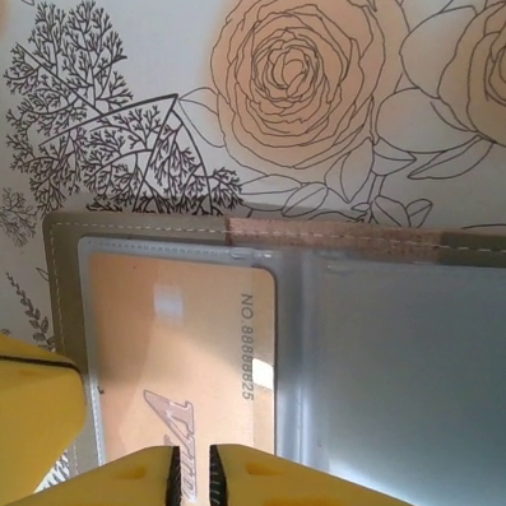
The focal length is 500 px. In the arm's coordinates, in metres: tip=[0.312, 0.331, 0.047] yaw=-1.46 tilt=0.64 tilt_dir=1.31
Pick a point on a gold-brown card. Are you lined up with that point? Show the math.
Gold-brown card: at (181, 353)
Going straight down, the gripper lands at: (267, 403)
Gap right in the image ≈ -0.023 m
Gap up in the image ≈ 0.008 m
Image right, in the arm's axes = (cos(yaw), sin(yaw)) = (cos(-1.46), sin(-1.46)) = (0.111, -0.994)
Image up, in the arm's axes = (-sin(yaw), cos(yaw)) = (0.994, 0.111)
Move = gap right × image right + gap up × image up = -0.023 × (0.111, -0.994) + 0.008 × (0.994, 0.111) = (0.005, 0.024) m
New position = tip + move = (0.312, 0.331) + (0.005, 0.024) = (0.317, 0.355) m
Length of the move = √(0.005² + 0.024²) = 0.025 m
Lined up (within 0.02 m)? 0.025 ≥ 0.02, so no
